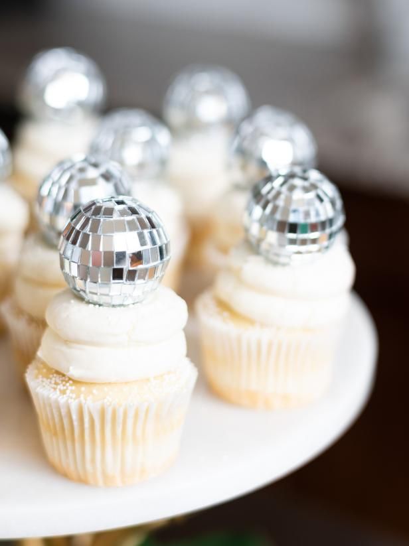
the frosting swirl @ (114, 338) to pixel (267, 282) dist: 87 mm
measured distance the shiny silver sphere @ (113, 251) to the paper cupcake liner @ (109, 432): 81 mm
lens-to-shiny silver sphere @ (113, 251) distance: 485 mm
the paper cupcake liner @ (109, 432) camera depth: 516 mm
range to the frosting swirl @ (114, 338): 500 mm
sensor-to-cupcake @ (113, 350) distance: 501 mm
